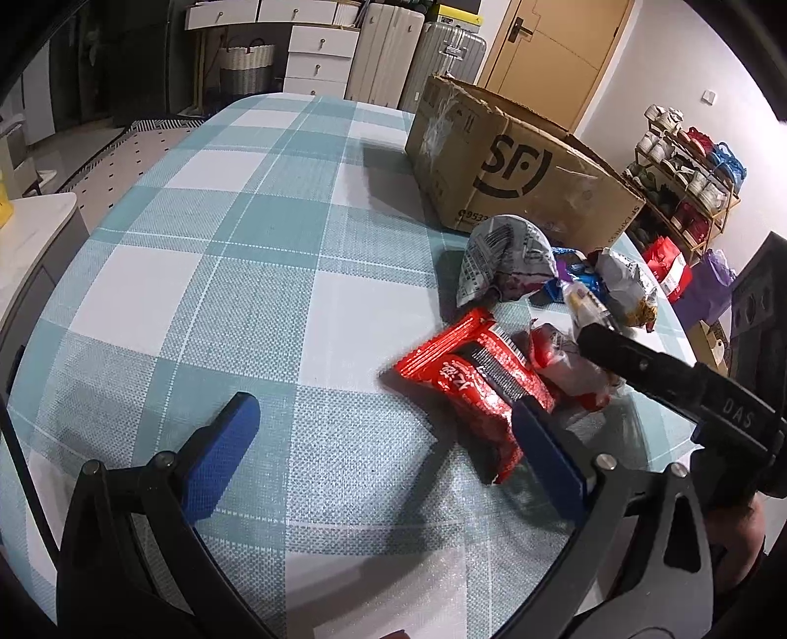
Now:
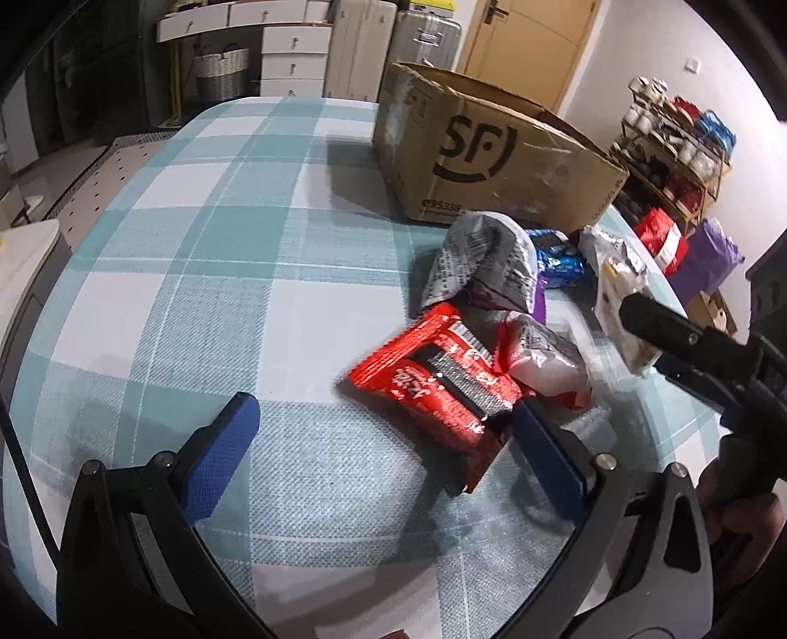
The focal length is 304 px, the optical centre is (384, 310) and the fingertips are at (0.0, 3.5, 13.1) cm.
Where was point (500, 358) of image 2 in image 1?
[536, 357]
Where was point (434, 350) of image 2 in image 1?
[477, 347]
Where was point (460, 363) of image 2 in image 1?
[499, 360]
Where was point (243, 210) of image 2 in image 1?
[282, 200]
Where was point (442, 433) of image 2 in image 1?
[481, 425]
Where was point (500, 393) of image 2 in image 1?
[532, 390]
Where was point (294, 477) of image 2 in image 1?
[336, 464]
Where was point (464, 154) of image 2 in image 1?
[502, 170]
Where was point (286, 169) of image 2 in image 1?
[323, 166]
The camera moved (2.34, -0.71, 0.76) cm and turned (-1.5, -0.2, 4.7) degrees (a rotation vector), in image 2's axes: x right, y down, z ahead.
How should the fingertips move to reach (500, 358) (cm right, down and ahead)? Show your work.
Same point in image 1: (536, 357)
Lens distortion: too large to triangulate
Depth by eye ≈ 13.6 cm
Right of the camera ≈ 5.5 cm
Down from the camera ≈ 2.3 cm
Offset = (right, down, depth) - fingertips = (5.5, 2.3, 13.6) - (0.0, 3.5, 13.1) = (5.5, -1.2, 0.5) cm
Between the fingers? no
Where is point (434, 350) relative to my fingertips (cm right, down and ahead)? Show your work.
Same point in image 1: (477, 347)
Lens distortion: small
With the camera's turn undone = (477, 347) rotated by (1.5, 0.2, -4.7) degrees = (480, 331)
Parallax in x = 480 - 434 = 46 px
Pixels from centre = 480 - 384 = 96 px
Depth = (focal length × move right - pixels from centre × move ahead) / parallax = (304 × 2.34 - 96 × 0.76) / 46 = (711.36 - 72.96) / 46 = 638.4 / 46 = 13.9 cm
Right of the camera = (x - centre x) × depth / focal length = (434 - 384) × 13.9 / 304 = 2.3 cm
Down from the camera = (y - centre y) × depth / focal length = (350 - 310) × 13.9 / 304 = 1.8 cm
Offset = (right, down, depth) - fingertips = (2.3, 1.8, 13.9) - (0.0, 3.5, 13.1) = (2.3, -1.7, 0.8) cm
Between the fingers? maybe
